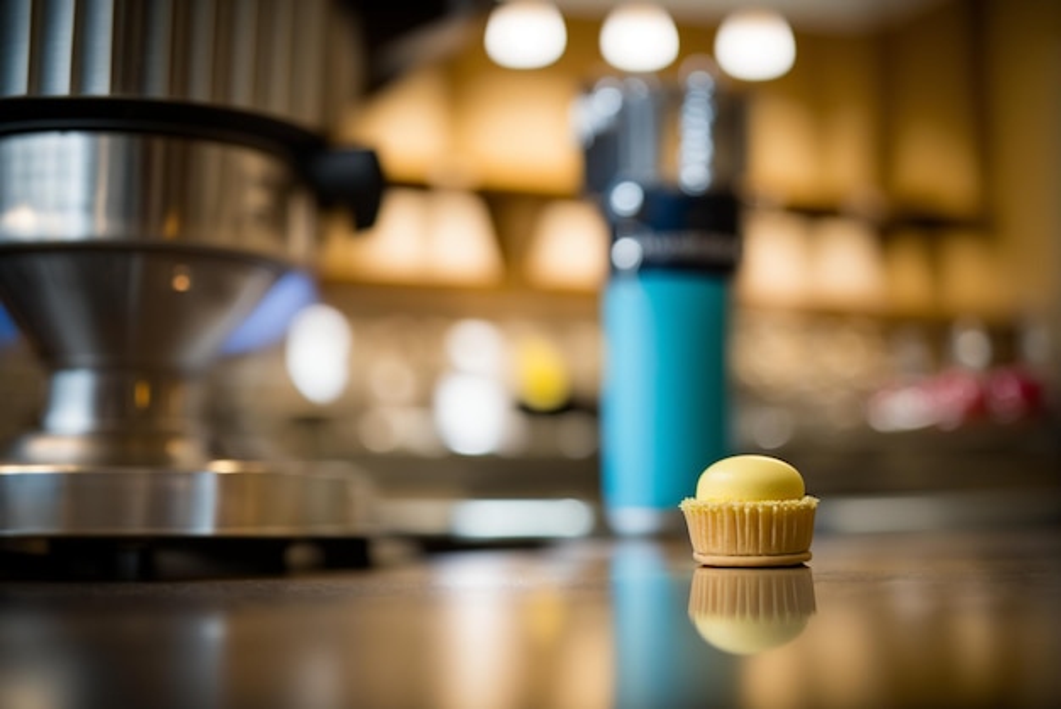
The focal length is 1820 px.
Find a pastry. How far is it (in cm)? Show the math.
Location: (749, 514)
Endpoints: (682, 511), (812, 514)
Span in pixels = sqrt((812 - 682)^2 + (514 - 511)^2) = 130 px
Physical span ≈ 4.8 cm
Depth = focal length * physical span / span in pixels = 1820 * 4.8 / 130 = 67.2 cm
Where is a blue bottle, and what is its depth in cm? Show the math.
Location: (665, 299)
Endpoints: (655, 533), (688, 75)
Span in pixels = sqrt((688 - 655)^2 + (533 - 75)^2) = 459 px
Physical span ≈ 26.7 cm
Depth = focal length * physical span / span in pixels = 1820 * 26.7 / 459 = 105.9 cm
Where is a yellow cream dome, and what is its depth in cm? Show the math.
Location: (749, 480)
Endpoints: (697, 484), (802, 479)
Span in pixels = sqrt((802 - 697)^2 + (484 - 479)^2) = 105 px
Physical span ≈ 3.8 cm
Depth = focal length * physical span / span in pixels = 1820 * 3.8 / 105 = 65.9 cm
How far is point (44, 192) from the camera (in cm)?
81.8
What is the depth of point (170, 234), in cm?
82.3
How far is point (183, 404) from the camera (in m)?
0.870
